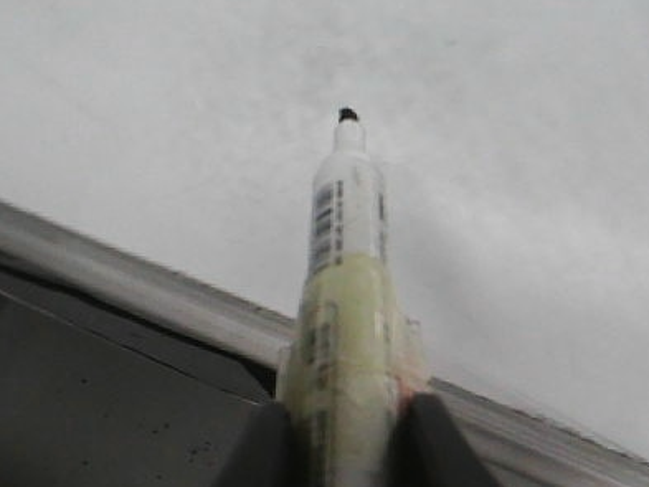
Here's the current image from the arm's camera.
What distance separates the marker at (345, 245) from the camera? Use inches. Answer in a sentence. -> The camera sees the marker at (345, 245) at a depth of 5.3 inches.
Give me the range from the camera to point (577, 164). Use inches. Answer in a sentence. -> Judging by eye, point (577, 164) is 8.4 inches from the camera.
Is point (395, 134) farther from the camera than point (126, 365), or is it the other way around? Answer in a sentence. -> Checking point (395, 134) against point (126, 365), the farther from the camera turns out to be point (126, 365).
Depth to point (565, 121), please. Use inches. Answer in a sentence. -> The z-distance from the camera to point (565, 121) is 8.3 inches.
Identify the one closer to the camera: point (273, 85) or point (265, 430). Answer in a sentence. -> Of point (265, 430) and point (273, 85), the one nearer the lens is point (265, 430).
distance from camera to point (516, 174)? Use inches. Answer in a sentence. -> The camera is separated from point (516, 174) by 8.7 inches.
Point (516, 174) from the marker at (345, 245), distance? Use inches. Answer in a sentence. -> Measured in 3D, the distance from point (516, 174) to the marker at (345, 245) is 4.0 inches.
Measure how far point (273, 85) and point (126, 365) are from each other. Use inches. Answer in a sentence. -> The real-world distance between point (273, 85) and point (126, 365) is approximately 40.2 inches.
